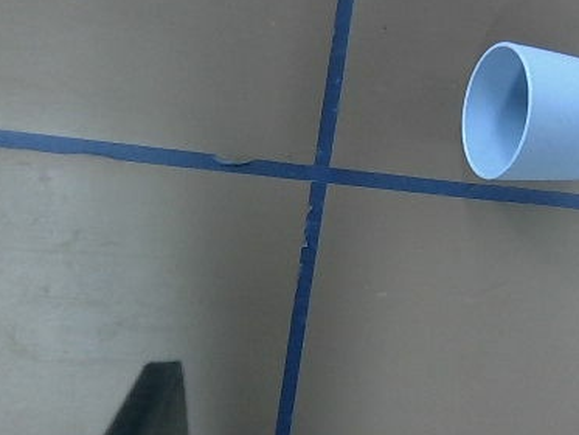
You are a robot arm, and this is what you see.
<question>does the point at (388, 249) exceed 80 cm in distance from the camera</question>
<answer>No</answer>
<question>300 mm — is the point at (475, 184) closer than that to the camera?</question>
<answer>No</answer>
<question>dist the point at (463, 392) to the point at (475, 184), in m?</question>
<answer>roughly 0.143 m</answer>
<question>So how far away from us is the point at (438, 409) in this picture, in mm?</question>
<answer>488 mm, roughly.</answer>
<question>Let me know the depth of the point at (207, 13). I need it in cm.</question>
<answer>The point at (207, 13) sits about 41.5 cm away.</answer>
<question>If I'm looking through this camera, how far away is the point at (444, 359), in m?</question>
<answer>About 0.481 m.</answer>
